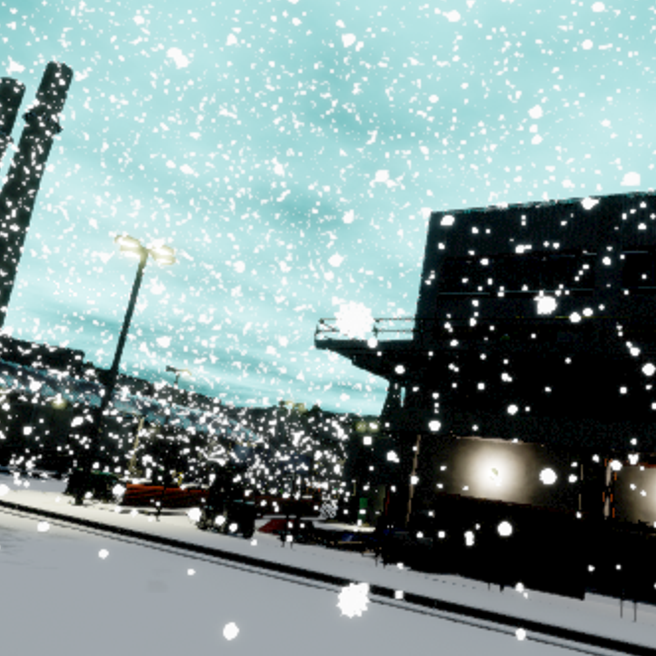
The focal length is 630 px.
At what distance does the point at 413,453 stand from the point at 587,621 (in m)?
14.4

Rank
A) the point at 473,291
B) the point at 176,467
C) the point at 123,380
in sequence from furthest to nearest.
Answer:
the point at 123,380
the point at 176,467
the point at 473,291

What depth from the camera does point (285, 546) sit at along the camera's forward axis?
20845 millimetres

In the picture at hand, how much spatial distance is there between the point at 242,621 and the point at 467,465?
16.6m

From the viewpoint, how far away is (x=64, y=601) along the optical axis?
10.4 meters

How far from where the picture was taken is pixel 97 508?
24.0 metres

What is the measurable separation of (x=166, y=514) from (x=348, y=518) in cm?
1225

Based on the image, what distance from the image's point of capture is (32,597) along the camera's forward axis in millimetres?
10429

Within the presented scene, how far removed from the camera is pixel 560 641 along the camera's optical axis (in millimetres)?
11039

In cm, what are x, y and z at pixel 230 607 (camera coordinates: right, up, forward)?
(-155, -481, 1124)

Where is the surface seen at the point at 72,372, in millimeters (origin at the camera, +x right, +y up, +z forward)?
(-22614, -4173, 62112)

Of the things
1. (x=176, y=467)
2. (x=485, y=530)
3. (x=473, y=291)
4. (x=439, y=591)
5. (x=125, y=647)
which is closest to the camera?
(x=125, y=647)

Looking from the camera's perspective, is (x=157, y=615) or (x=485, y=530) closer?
(x=157, y=615)

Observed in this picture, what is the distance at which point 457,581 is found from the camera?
56.6 feet

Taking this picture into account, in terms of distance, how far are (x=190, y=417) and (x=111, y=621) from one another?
69486 mm

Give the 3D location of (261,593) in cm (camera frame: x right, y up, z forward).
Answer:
(-118, -527, 1286)

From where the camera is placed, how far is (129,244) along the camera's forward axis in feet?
85.3

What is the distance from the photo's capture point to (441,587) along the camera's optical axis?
14671 millimetres

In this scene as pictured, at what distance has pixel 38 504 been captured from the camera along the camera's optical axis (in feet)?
74.4

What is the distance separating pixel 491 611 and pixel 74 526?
41.5 feet

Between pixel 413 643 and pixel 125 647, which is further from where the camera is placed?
pixel 413 643

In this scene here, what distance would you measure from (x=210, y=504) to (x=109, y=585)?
11.1 m
